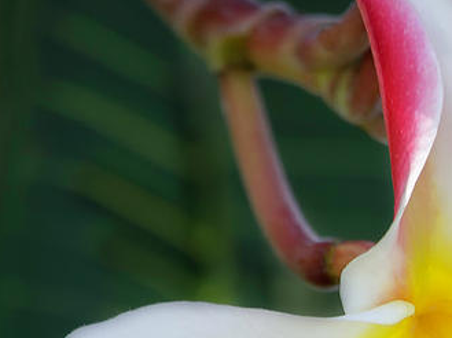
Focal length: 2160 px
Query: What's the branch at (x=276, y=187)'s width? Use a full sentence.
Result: For the branch at (x=276, y=187), the width is 0.4 centimeters.
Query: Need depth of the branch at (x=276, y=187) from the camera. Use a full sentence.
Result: From where the picture was taken, the branch at (x=276, y=187) is about 20.4 centimeters away.
